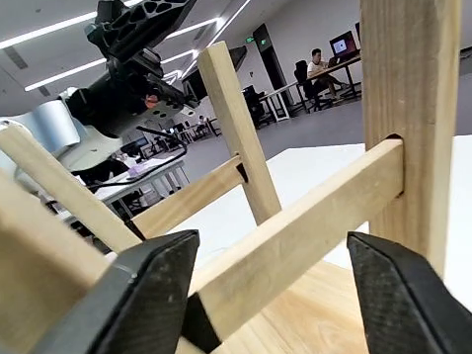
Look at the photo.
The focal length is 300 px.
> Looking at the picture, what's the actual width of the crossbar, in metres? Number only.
0.028
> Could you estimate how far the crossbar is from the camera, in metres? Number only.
0.117
